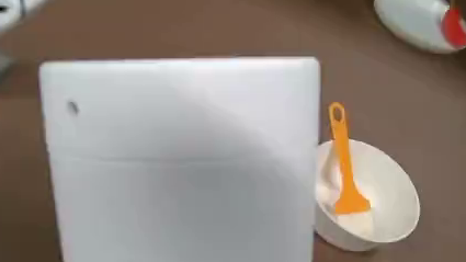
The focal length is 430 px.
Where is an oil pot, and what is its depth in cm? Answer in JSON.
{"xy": [181, 237], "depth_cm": 7.4}
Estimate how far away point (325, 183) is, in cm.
42.1
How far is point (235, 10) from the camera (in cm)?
61.0
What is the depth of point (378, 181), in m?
0.44
